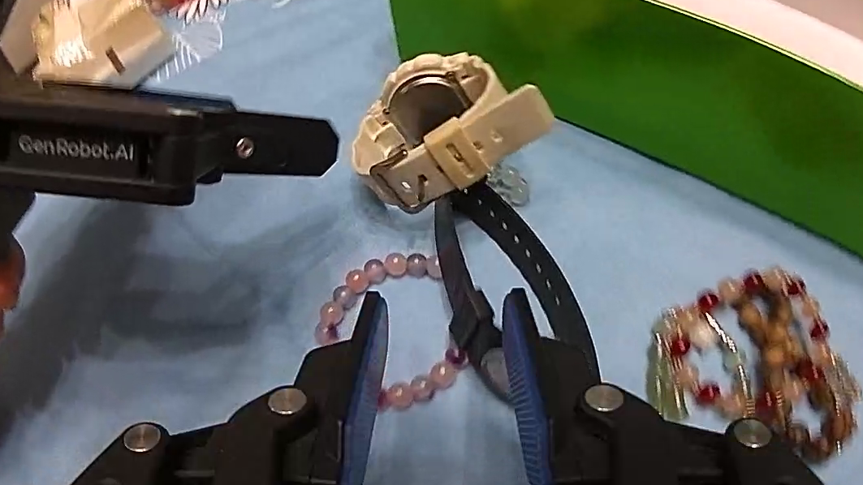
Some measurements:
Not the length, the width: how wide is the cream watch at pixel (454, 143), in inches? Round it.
2
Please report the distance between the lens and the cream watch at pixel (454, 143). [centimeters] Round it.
16
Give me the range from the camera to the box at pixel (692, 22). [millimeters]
146
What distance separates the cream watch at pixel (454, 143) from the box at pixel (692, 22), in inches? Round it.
4
